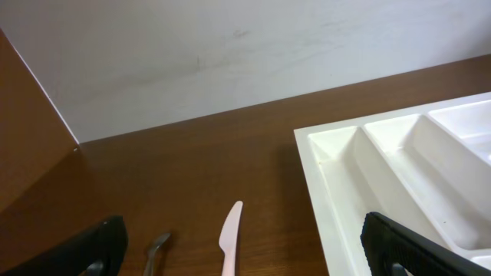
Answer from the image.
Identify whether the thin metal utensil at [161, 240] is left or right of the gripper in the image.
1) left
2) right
1

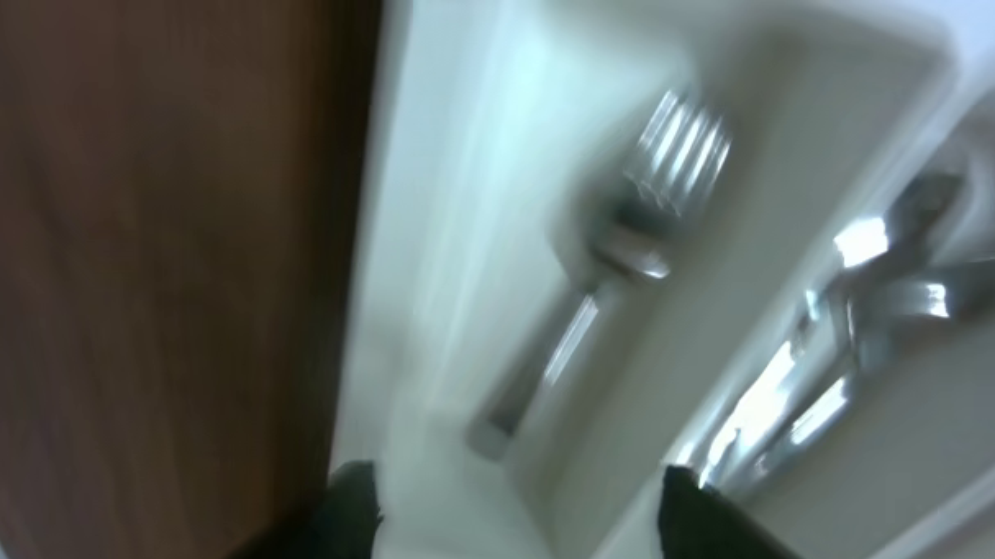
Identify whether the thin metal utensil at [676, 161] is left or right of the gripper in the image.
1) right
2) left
1

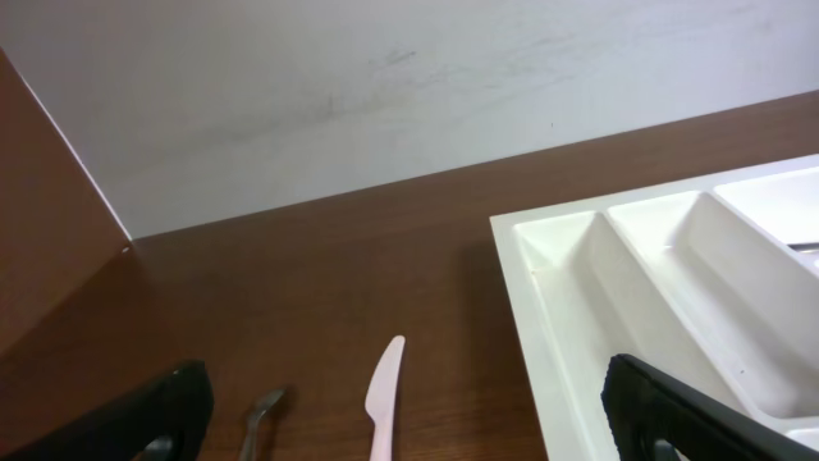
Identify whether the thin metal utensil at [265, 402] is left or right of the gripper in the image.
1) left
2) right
1

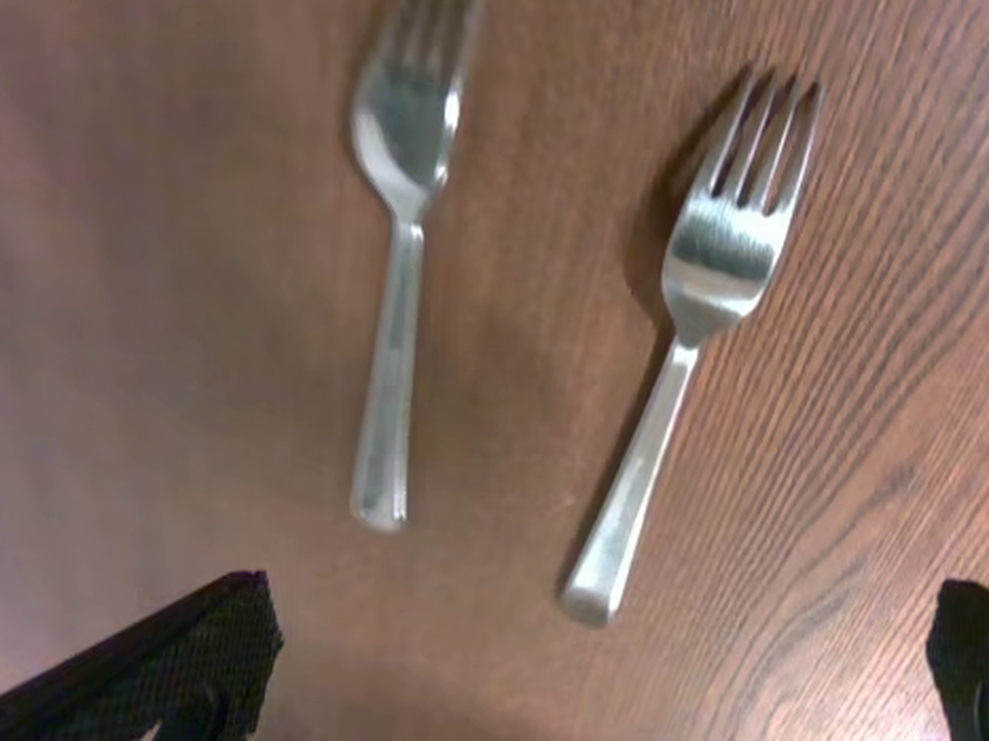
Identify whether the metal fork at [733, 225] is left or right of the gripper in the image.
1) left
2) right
2

